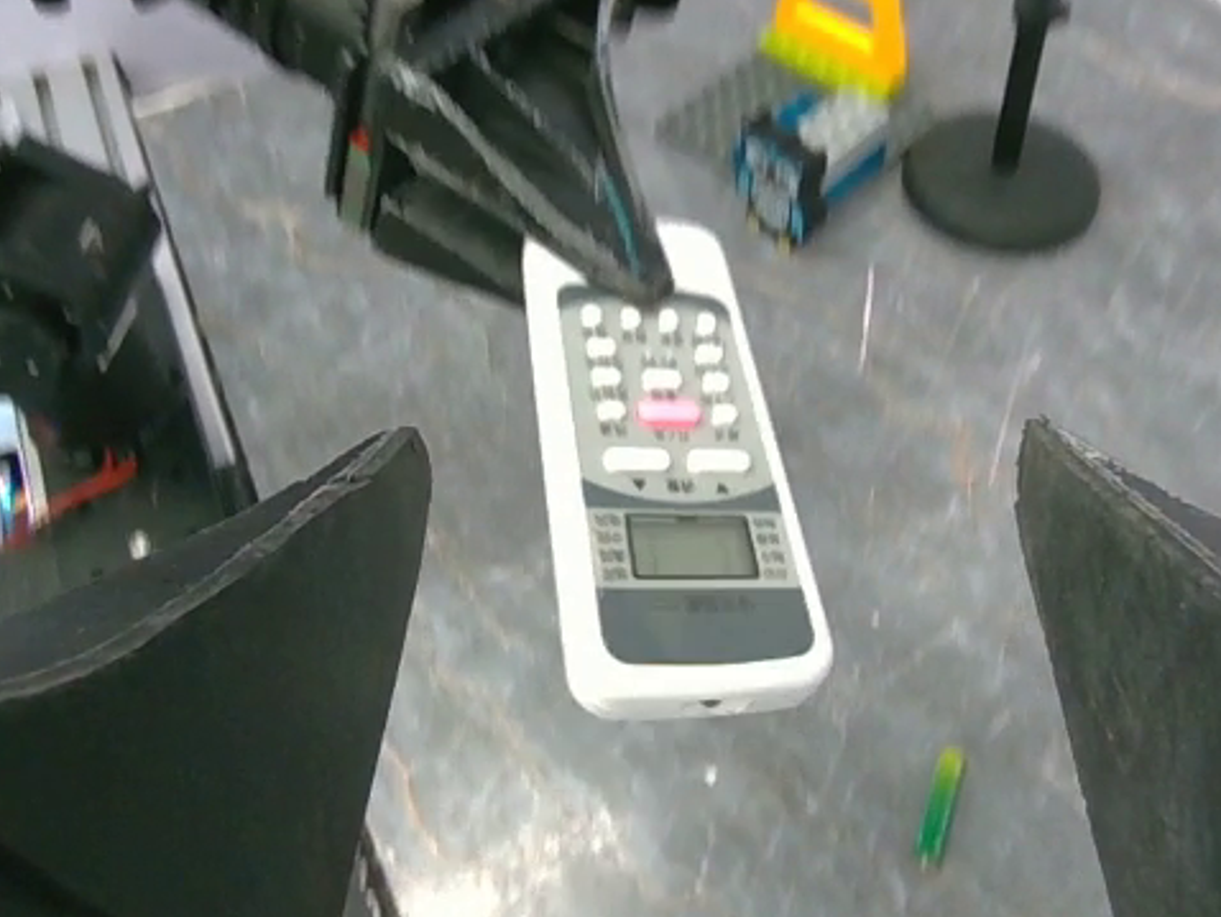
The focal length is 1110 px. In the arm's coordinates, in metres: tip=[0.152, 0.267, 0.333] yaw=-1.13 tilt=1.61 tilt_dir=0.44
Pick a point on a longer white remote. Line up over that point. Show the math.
Longer white remote: at (685, 593)
Where the gripper would land: (715, 698)
Offset right in the picture ≈ -0.005 m
Offset up in the picture ≈ 0.021 m
Picture right, in the arm's axes = (cos(yaw), sin(yaw)) = (cos(-1.13), sin(-1.13)) = (0.427, -0.904)
Picture up, in the arm's axes = (-sin(yaw), cos(yaw)) = (0.904, 0.427)
Move = offset right × picture right + offset up × picture up = -0.005 × (0.427, -0.904) + 0.021 × (0.904, 0.427) = (0.017, 0.013) m
Target = tip + move = (0.152, 0.267) + (0.017, 0.013) = (0.169, 0.280) m
Distance to move = √(0.017² + 0.013²) = 0.021 m
Lined up before moving (within 0.02 m)? 0.021 ≥ 0.02, so no
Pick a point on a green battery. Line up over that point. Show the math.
Green battery: at (936, 831)
Where the gripper would land: (715, 698)
Offset right in the picture ≈ 0.085 m
Offset up in the picture ≈ 0.047 m (as if seen from straight overhead; perspective puts the point's pixel below the landing spot)
Picture right, in the arm's axes = (cos(yaw), sin(yaw)) = (cos(-1.13), sin(-1.13)) = (0.427, -0.904)
Picture up, in the arm's axes = (-sin(yaw), cos(yaw)) = (0.904, 0.427)
Move = offset right × picture right + offset up × picture up = 0.085 × (0.427, -0.904) + 0.047 × (0.904, 0.427) = (0.079, -0.057) m
Target = tip + move = (0.152, 0.267) + (0.079, -0.057) = (0.231, 0.210) m
Distance to move = √(0.079² + (-0.057)²) = 0.097 m
Lined up before moving (within 0.02 m)? 0.097 ≥ 0.02, so no
